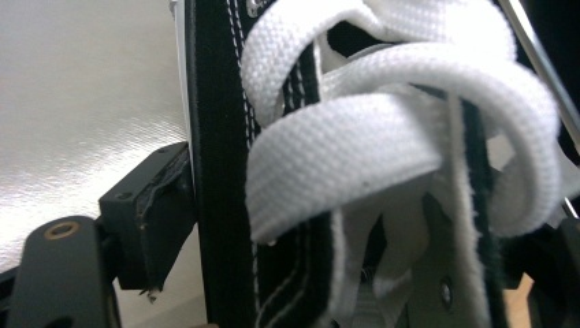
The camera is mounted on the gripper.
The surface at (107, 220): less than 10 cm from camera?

yes

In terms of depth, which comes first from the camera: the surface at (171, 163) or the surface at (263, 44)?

The surface at (263, 44), I think.

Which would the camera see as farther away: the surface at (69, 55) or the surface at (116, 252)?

The surface at (69, 55) is farther.

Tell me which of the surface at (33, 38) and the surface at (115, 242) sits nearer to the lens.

Going with the surface at (115, 242).

